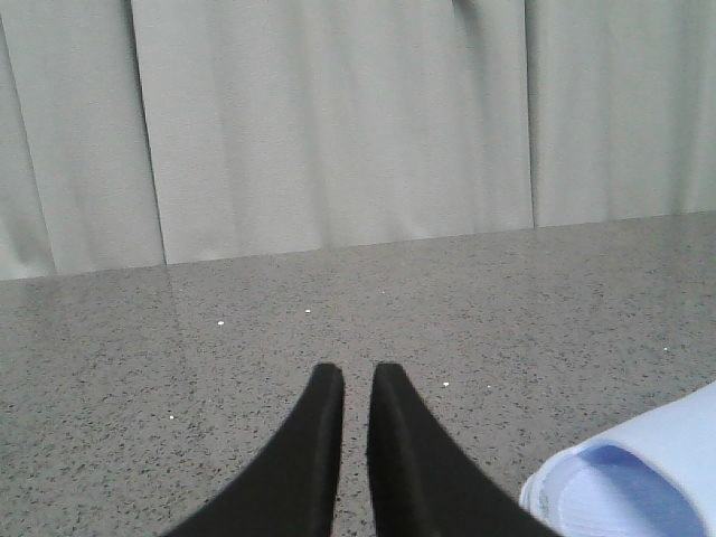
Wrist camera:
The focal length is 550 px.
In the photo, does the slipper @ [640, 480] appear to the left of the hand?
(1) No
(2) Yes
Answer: 1
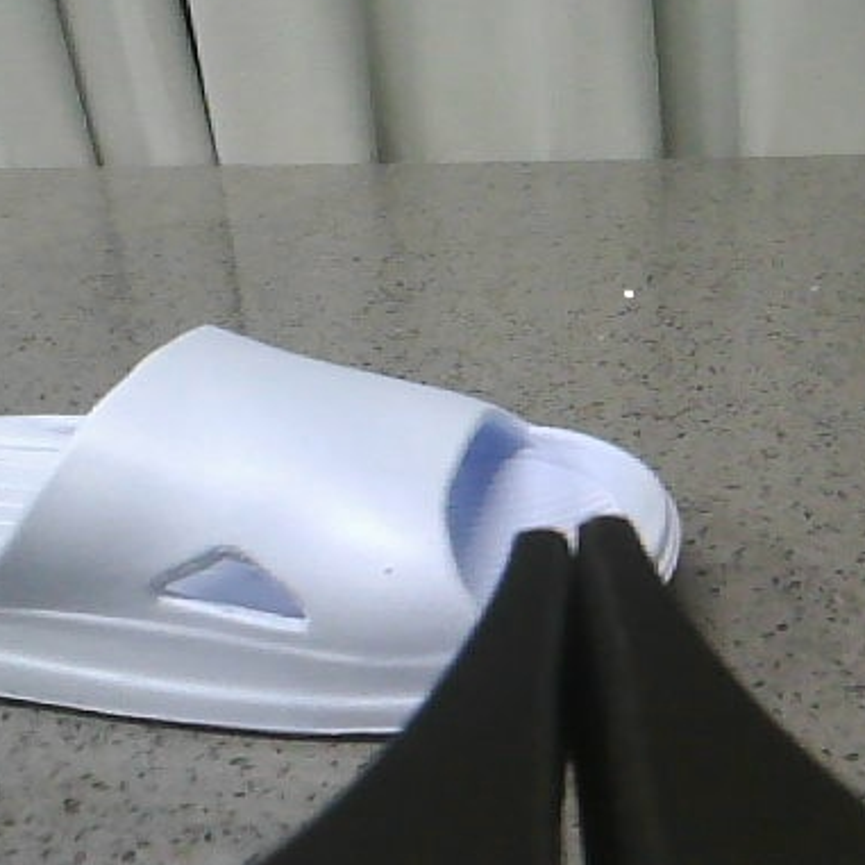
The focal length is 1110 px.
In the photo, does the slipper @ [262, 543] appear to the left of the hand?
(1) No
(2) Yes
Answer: 2
